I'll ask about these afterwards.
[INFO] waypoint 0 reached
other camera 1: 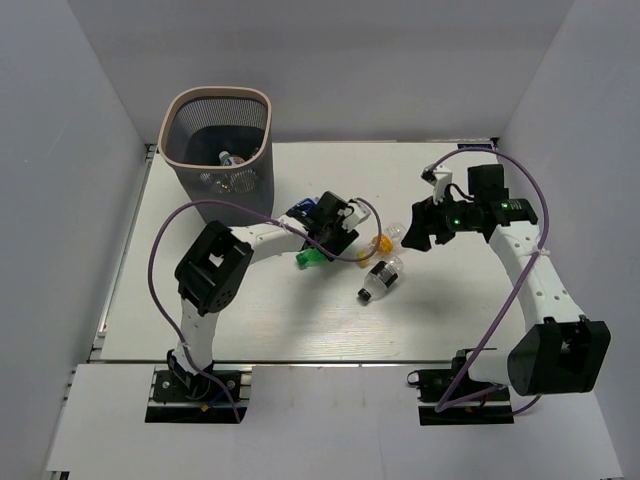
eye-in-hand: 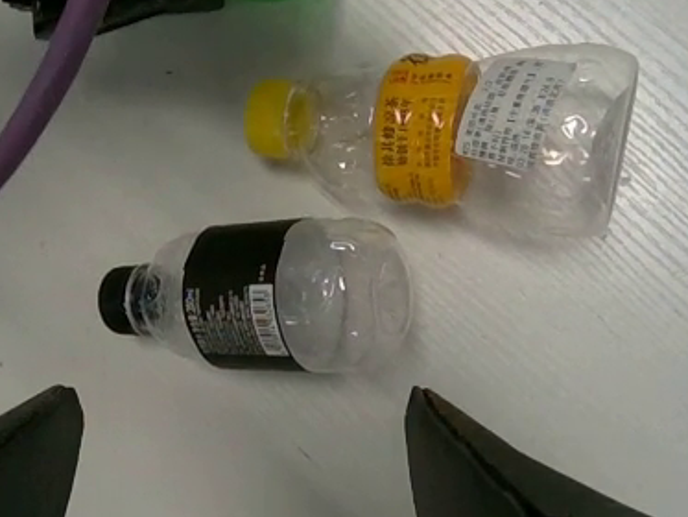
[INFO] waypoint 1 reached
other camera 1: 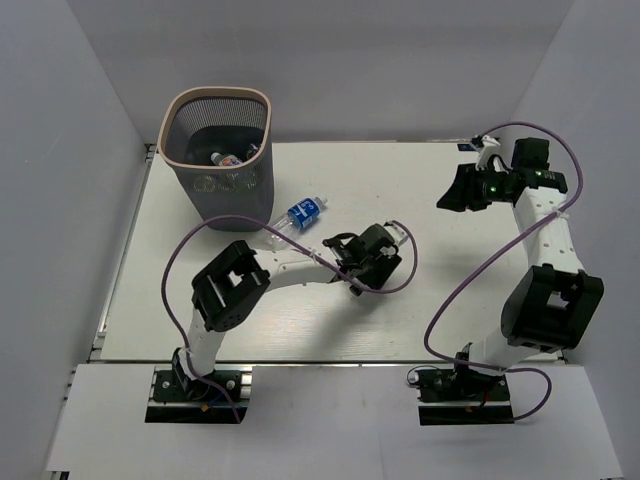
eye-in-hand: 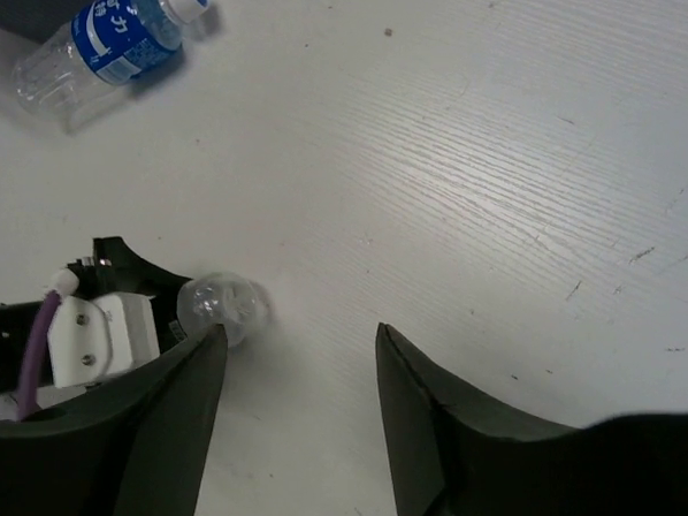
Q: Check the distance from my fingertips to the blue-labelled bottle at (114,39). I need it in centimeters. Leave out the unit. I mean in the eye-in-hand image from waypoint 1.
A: 35.6
